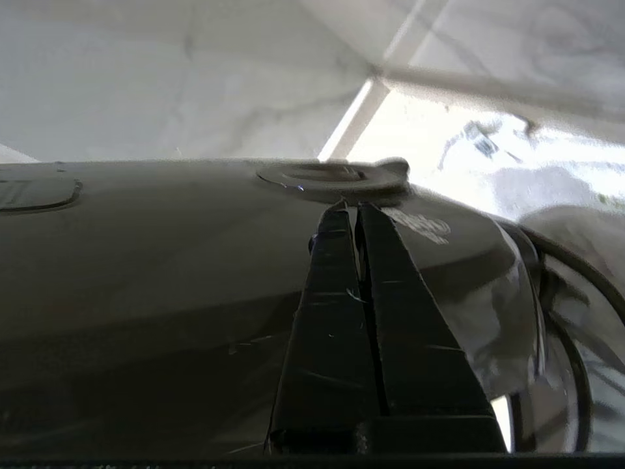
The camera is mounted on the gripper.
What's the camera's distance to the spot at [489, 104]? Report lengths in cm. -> Approx. 50.4 cm.
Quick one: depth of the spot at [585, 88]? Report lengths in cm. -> Approx. 35.4 cm.
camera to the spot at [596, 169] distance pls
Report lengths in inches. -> Approx. 14.5 in.
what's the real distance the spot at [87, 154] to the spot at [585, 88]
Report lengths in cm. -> Approx. 63.4 cm.
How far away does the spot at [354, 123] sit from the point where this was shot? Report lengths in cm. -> Approx. 75.1 cm.
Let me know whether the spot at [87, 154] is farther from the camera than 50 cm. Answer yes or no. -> Yes.
